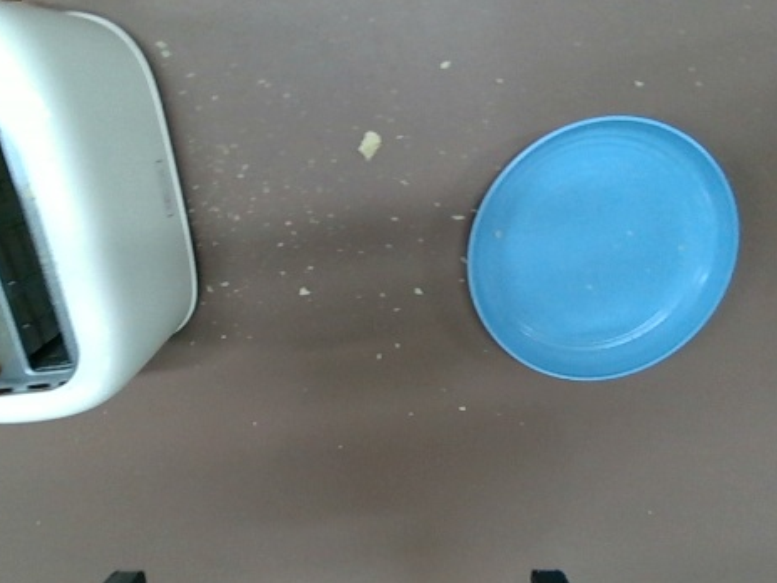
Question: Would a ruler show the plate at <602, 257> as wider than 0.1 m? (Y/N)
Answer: Y.

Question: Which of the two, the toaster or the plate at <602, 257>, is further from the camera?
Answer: It would be the plate.

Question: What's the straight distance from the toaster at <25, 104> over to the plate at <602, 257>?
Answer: About 0.389 m.

